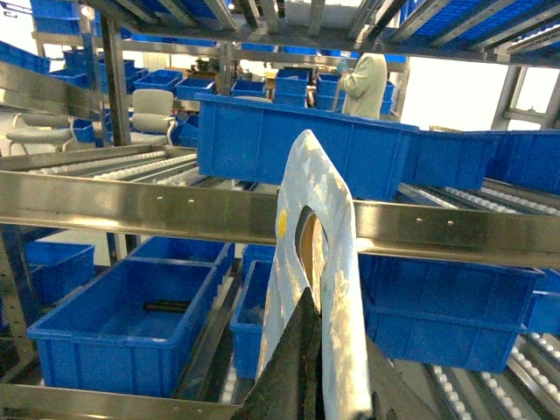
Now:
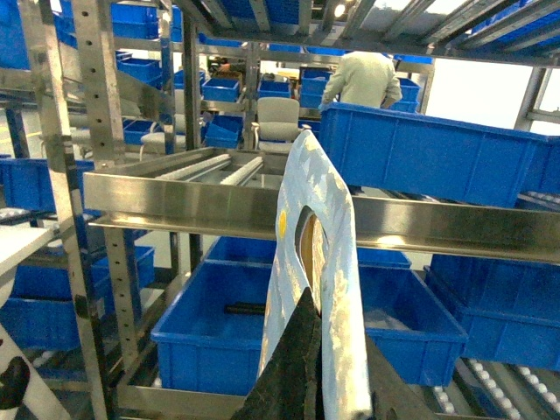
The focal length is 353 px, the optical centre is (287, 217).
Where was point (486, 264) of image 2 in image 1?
[389, 261]
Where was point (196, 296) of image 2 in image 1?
[108, 292]
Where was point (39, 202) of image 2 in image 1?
out of view
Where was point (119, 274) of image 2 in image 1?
[3, 269]
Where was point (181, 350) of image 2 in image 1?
[60, 346]
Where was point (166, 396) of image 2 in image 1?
[47, 394]
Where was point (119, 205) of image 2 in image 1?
out of view
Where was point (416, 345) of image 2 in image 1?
hidden
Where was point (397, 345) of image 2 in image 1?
hidden
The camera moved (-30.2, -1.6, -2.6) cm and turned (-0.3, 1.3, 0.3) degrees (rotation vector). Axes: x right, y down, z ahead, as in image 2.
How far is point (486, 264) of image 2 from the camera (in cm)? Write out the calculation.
Same point in image 1: (389, 261)
Lens distortion: small
Corrected for the turn = (389, 261) rotated by (0.3, -1.3, -0.3) degrees = (381, 258)
Shift in x = 381 − 486 = -105 px
Pixels from centre = 381 − 287 = 94 px
Depth = (focal length × move right − pixels from centre × move ahead) / shift = (353 × (-30.2) − 94 × (-2.6)) / (-105) = (-10660.6 − (-244.4)) / (-105) = -10416.2 / (-105) = 99.2 cm
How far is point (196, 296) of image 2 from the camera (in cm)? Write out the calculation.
Same point in image 1: (108, 292)
Lens distortion: small
Corrected for the turn = (108, 292) rotated by (0.3, -1.3, -0.3) degrees = (98, 292)
Shift in x = 98 − 196 = -98 px
Pixels from centre = 98 − 287 = -189 px
Depth = (focal length × move right − pixels from centre × move ahead) / shift = (353 × (-30.2) − (-189) × (-2.6)) / (-98) = (-10660.6 − 491.4) / (-98) = -11152 / (-98) = 113.8 cm
